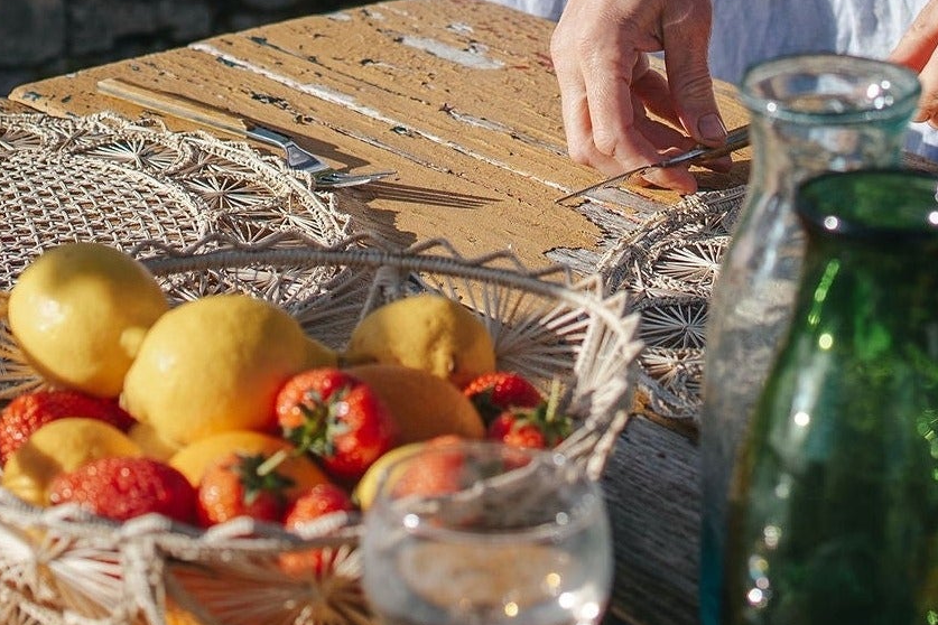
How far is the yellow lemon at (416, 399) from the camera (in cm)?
111.2
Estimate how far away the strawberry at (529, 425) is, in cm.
110.4
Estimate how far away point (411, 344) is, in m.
1.180
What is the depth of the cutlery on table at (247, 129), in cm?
176.7
